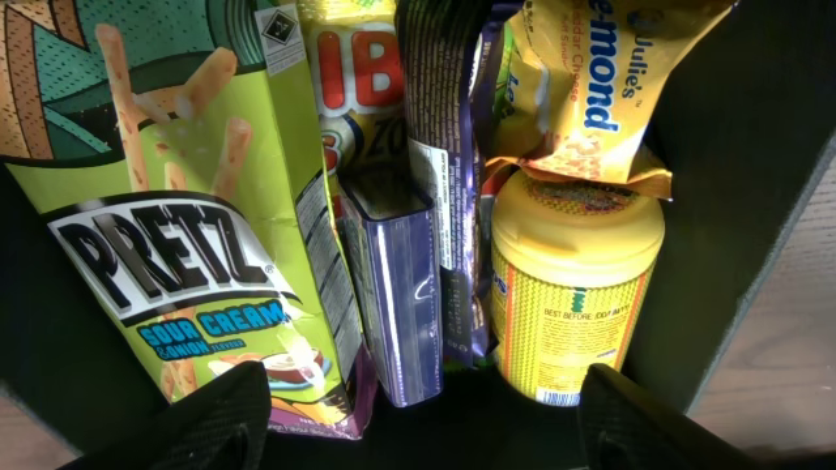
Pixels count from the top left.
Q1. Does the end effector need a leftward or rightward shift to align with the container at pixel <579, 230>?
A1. right

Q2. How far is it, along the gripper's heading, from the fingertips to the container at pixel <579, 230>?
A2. 1.6 inches

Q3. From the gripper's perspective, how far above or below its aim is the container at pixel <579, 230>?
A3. up by 0.8 inches

